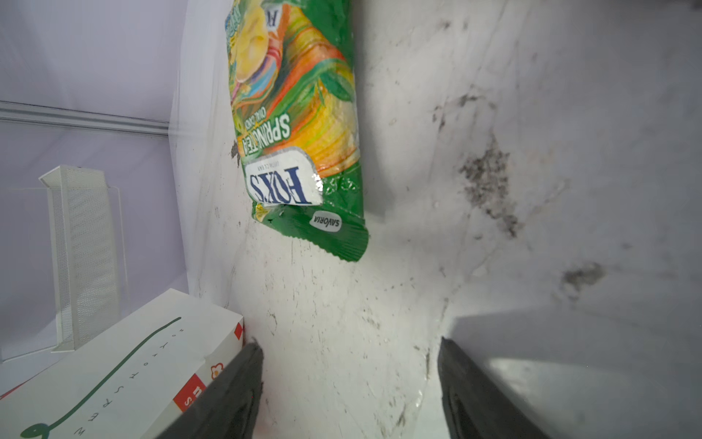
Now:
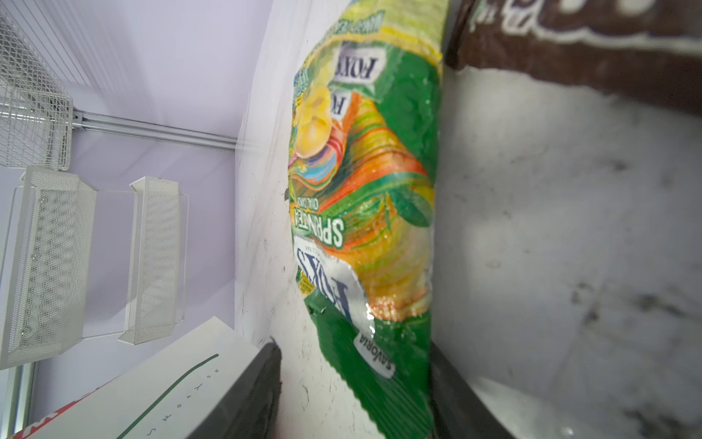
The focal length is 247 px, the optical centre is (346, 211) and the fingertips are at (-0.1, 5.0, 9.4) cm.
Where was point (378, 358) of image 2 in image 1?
[329, 223]
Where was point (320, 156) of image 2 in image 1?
[262, 68]
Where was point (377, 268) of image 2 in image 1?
[318, 138]
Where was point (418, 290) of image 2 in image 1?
[349, 148]
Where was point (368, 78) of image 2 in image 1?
out of view
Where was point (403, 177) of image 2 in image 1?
[328, 62]
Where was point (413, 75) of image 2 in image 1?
out of view
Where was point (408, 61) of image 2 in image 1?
out of view
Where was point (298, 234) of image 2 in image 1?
[249, 161]
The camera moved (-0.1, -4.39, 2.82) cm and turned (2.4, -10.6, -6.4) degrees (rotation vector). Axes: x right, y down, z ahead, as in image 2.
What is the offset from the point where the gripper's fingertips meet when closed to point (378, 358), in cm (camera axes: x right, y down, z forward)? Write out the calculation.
Same point in image 1: (329, 223)
Lens distortion: small
Without the rotation = (329, 223) rotated by (-2.4, 10.6, 6.4) degrees = (373, 234)
Shift in y = 234 - 358 = -124 px
Pixels from centre = 234 - 211 = 23 px
Depth = (focal length * move down - pixels from centre * move ahead) / shift = (247 * (-4.39) - 23 * 2.82) / (-124) = (-1084.33 - 64.86) / (-124) = -1149.19 / (-124) = 9.3 cm
Right of the camera ≈ 1.2 cm
Down from the camera ≈ 5.2 cm
From the fingertips = (right, down, depth) - fingertips = (1.2, 5.2, 9.3) - (-0.1, 5.0, 9.4) = (1.3, 0.2, -0.1) cm
Would closing now pinch that exact spot? yes
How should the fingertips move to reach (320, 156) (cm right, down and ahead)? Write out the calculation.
Same point in image 1: (262, 68)
Lens distortion: small, but non-square pixels can throw off triangulation
Estimated depth ≈ 10.7 cm
Right of the camera = (x - centre x) * depth / focal length = (320 - 346) * 10.7 / 247 = -1.1 cm
Down from the camera = (y - centre y) * depth / focal length = (156 - 211) * 10.7 / 247 = -2.4 cm
From the fingertips = (right, down, depth) - fingertips = (-1.1, -2.4, 10.7) - (-0.1, 5.0, 9.4) = (-1.0, -7.4, 1.3) cm
Would closing now pinch that exact spot? no
